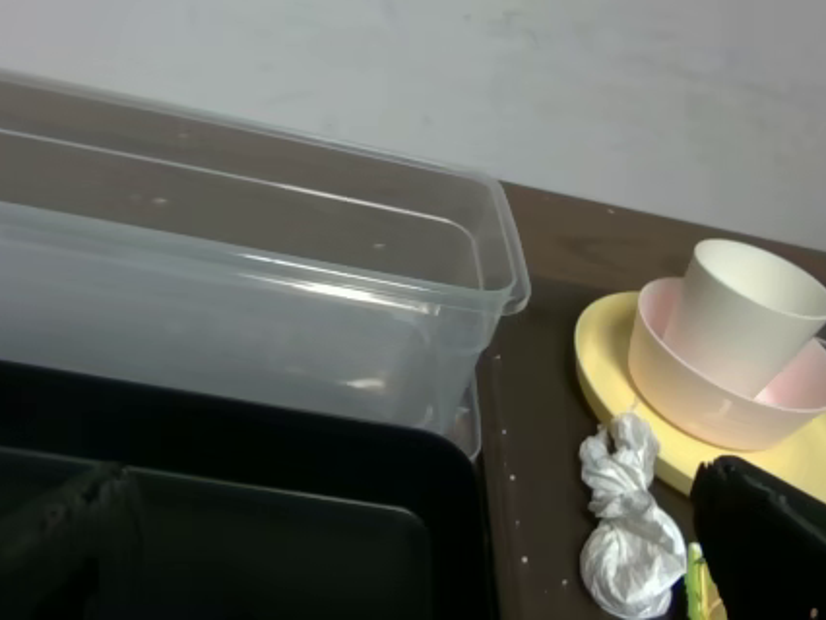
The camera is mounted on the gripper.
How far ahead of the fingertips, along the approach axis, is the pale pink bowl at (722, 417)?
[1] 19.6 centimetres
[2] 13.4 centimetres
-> 1
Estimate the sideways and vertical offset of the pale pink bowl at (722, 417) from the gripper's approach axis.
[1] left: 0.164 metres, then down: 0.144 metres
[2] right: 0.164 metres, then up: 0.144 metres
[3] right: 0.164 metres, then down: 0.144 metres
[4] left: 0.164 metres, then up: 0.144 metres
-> 3
